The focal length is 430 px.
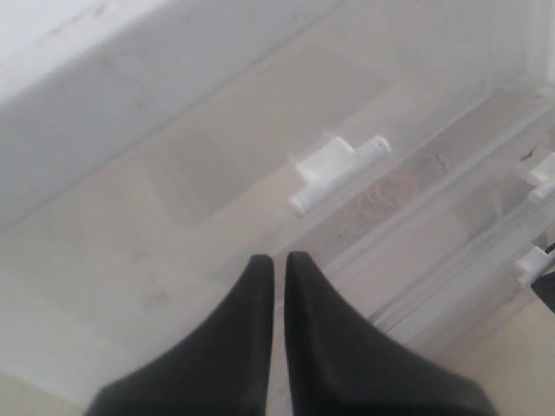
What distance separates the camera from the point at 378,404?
2.11 inches

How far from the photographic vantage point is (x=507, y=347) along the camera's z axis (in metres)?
0.246

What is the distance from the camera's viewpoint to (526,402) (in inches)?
8.90

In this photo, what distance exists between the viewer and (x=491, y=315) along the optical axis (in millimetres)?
259

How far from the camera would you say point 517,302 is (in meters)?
0.259

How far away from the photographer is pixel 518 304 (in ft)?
0.846

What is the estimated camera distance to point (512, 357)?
9.51 inches

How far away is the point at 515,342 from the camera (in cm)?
24.6
